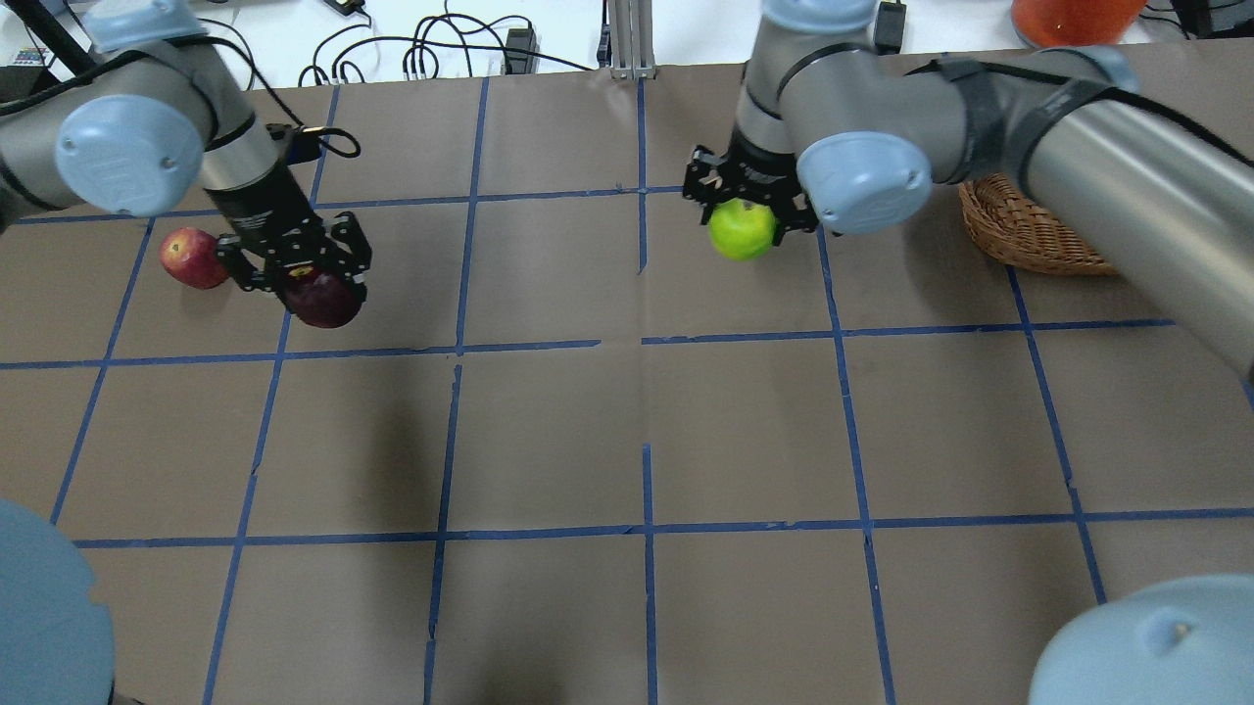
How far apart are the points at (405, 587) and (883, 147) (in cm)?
66.7
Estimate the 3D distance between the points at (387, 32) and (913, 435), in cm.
112.5
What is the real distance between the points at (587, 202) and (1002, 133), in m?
0.625
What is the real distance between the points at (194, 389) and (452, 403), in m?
0.348
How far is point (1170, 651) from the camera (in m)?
0.179
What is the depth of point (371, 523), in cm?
80.5
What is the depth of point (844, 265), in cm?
91.3
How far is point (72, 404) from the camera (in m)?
0.897
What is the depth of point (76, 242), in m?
0.997
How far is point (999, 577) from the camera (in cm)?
74.4
